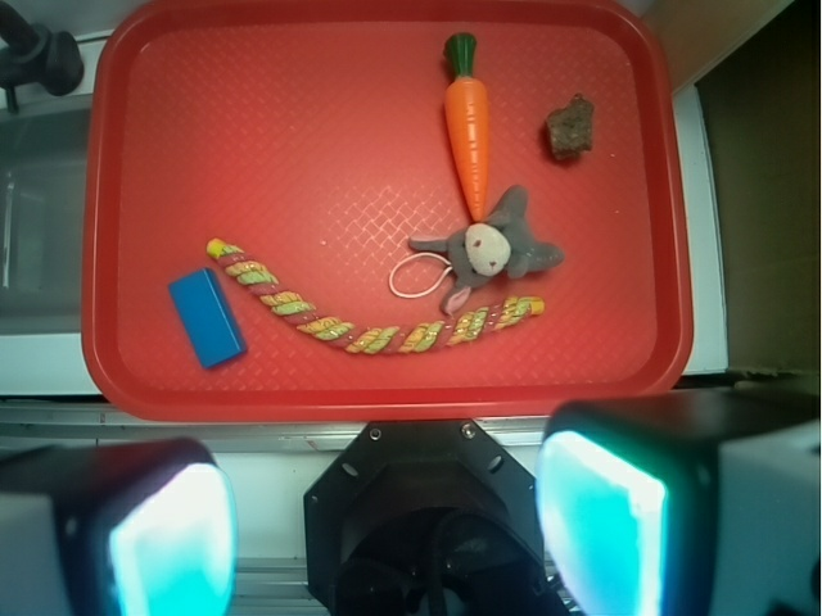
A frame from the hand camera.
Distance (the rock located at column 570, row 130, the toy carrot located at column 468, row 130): 3 in
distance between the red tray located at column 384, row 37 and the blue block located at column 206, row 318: 9 in
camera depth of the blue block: 11 in
